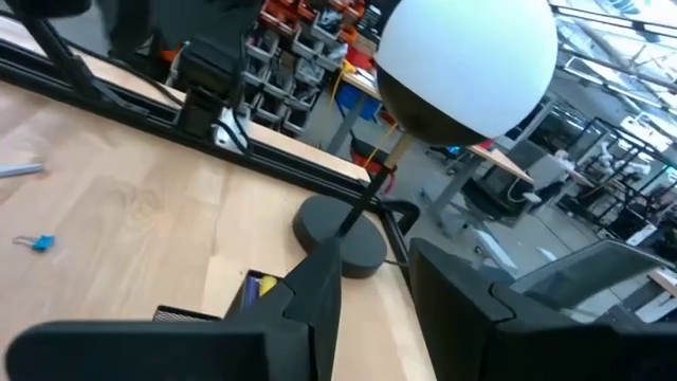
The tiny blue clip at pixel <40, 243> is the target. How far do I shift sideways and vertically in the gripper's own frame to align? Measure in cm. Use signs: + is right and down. (-26.9, 8.8)
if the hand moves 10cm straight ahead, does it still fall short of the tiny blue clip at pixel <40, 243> Yes.
